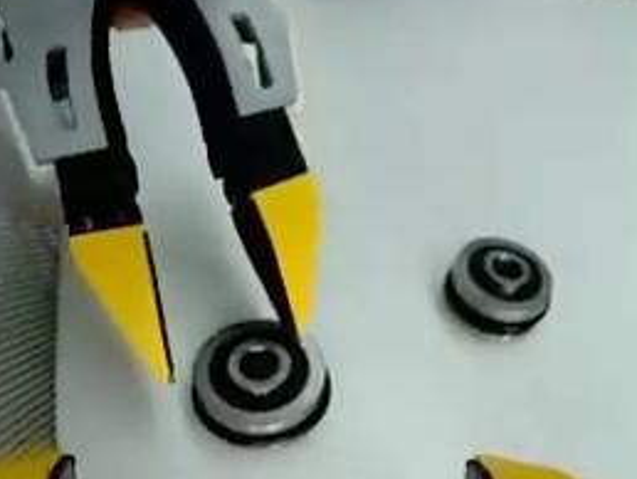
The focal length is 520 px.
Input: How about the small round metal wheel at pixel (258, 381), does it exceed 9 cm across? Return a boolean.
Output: false
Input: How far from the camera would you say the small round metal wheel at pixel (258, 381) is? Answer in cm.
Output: about 15.3 cm
